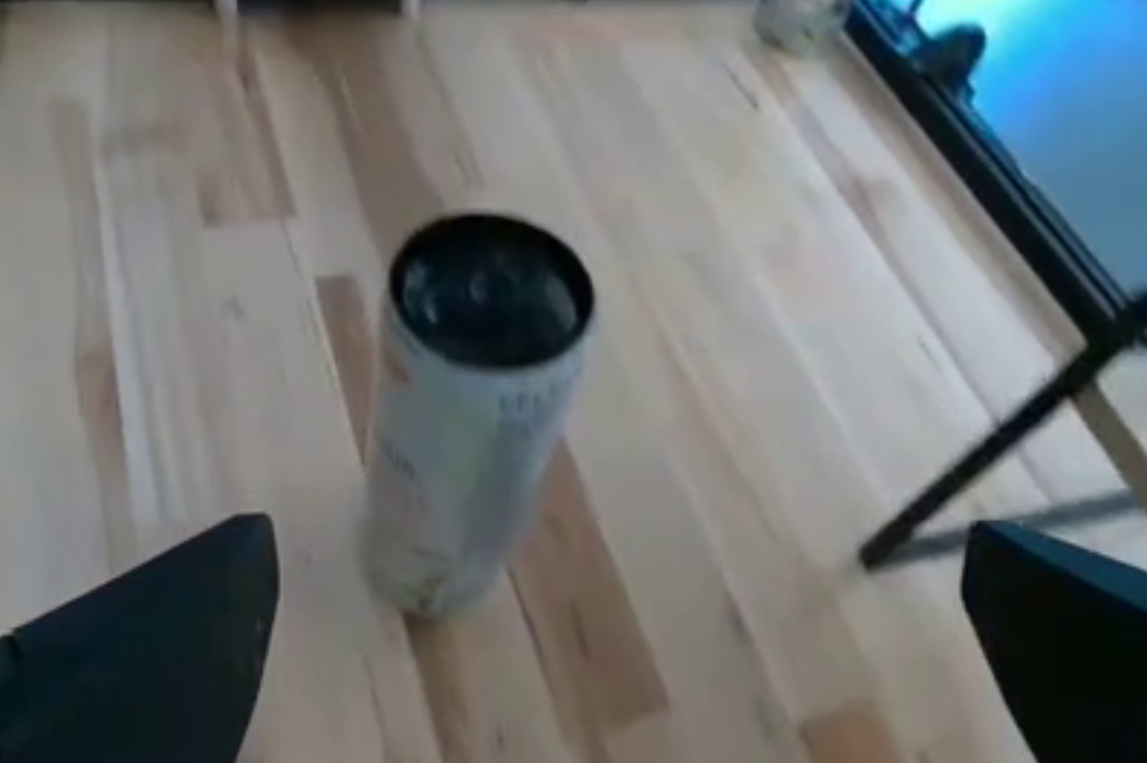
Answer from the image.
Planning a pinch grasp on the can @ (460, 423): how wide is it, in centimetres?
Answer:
5.3 cm
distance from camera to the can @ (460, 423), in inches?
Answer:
9.8 in
